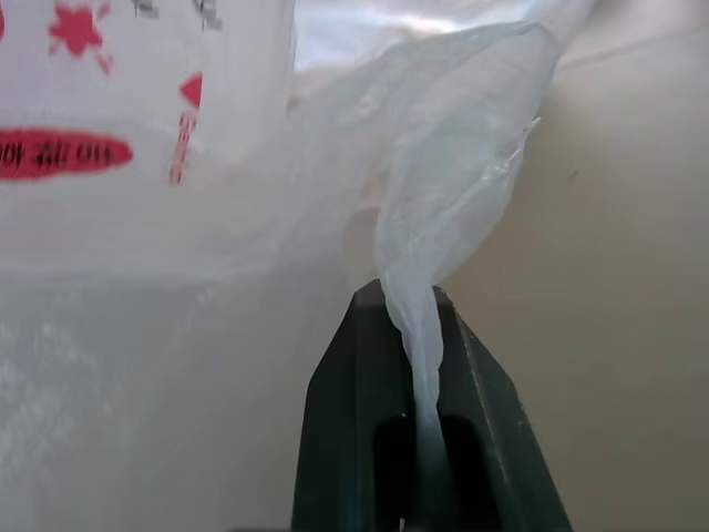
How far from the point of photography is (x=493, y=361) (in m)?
0.07

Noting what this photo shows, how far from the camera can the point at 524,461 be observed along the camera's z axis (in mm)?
55

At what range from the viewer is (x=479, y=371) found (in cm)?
6.4

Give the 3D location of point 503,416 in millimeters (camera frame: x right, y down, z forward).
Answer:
(20, 20, 59)

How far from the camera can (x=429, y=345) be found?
0.07 meters

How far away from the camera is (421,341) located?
67 millimetres

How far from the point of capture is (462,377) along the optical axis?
63mm

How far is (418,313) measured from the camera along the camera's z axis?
71 millimetres

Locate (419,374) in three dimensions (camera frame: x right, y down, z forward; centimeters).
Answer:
(0.9, 1.5, 6.4)

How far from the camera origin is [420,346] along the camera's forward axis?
0.219ft

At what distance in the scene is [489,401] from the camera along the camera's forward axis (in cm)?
6.0
